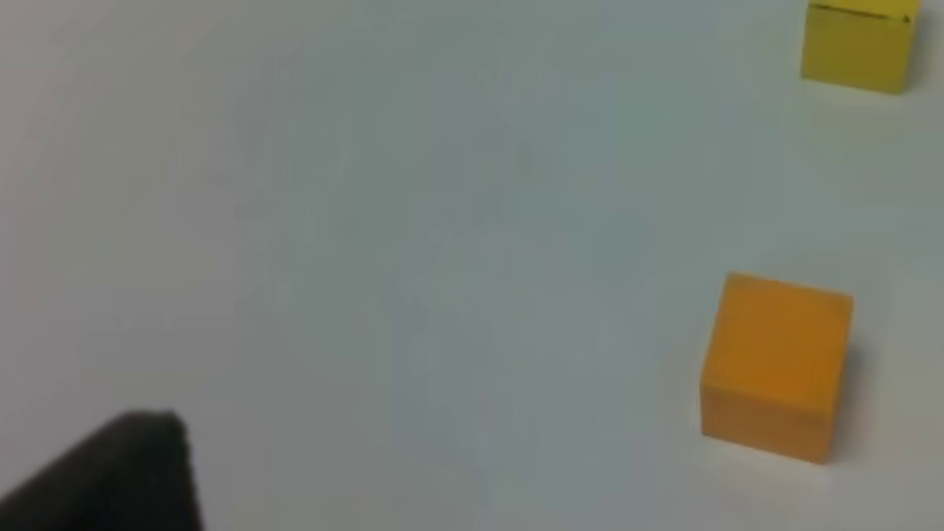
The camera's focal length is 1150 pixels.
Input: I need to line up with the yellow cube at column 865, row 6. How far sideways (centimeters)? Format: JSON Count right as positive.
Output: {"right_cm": 10.6}
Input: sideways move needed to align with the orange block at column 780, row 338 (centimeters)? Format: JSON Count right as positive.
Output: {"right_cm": 5.8}
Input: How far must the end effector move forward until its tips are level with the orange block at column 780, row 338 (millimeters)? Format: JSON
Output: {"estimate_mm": 204}
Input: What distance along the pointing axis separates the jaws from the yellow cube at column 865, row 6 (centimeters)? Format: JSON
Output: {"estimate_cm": 32.1}
